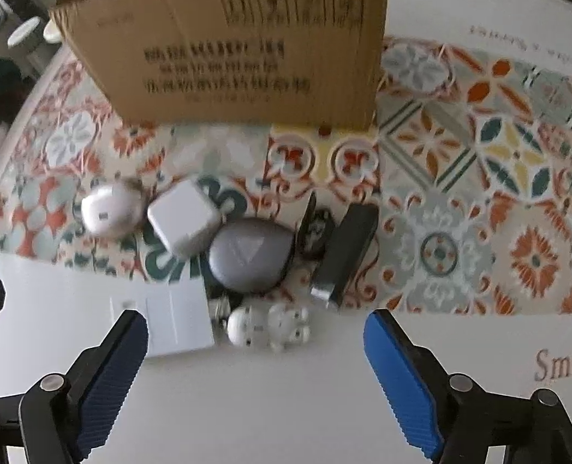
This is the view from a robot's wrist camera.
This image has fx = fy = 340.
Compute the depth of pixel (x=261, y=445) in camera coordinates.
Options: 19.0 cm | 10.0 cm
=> 19.0 cm
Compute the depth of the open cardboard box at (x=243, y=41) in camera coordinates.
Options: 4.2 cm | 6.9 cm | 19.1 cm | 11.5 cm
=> 19.1 cm
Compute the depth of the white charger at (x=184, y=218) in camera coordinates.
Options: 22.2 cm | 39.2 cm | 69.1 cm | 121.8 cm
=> 22.2 cm
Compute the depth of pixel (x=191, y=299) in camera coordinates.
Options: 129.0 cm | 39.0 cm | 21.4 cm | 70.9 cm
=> 21.4 cm
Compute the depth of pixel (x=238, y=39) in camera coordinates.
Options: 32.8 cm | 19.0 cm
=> 19.0 cm
